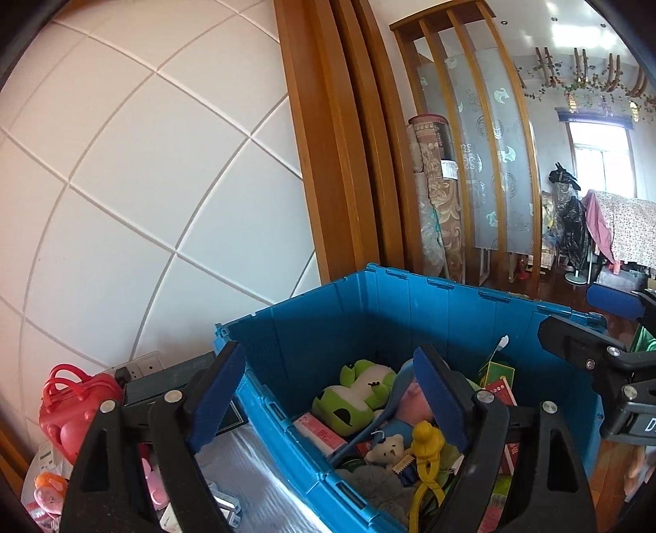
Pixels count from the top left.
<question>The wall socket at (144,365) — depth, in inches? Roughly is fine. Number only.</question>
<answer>23</answer>
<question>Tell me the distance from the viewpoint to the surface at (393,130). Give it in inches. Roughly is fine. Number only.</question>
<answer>34</answer>
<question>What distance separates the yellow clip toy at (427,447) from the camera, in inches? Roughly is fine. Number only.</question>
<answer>11</answer>
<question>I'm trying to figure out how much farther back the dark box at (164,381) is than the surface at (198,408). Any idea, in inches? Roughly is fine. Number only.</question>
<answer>16</answer>
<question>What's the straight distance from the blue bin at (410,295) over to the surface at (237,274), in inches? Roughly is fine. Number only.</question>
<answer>20</answer>
